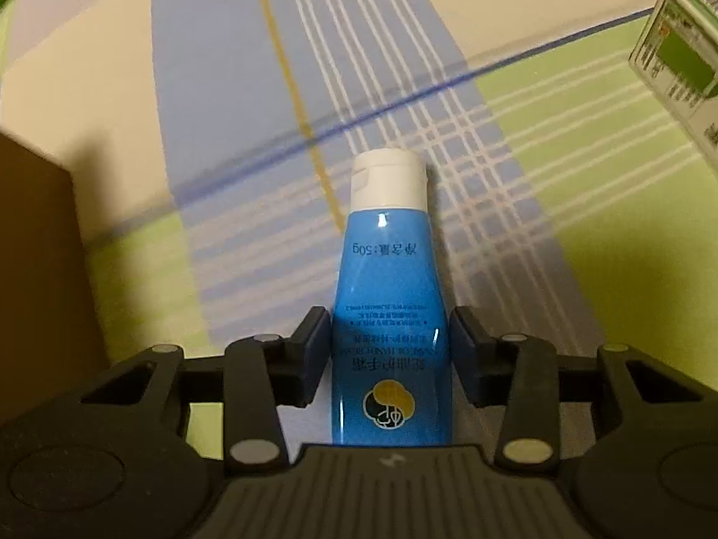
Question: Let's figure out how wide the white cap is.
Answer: Something like 2.8 centimetres.

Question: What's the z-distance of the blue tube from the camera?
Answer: Close to 14.3 centimetres.

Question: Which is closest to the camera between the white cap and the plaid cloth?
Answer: The closer one is the white cap.

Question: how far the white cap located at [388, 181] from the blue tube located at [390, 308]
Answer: Around 4.4 centimetres.

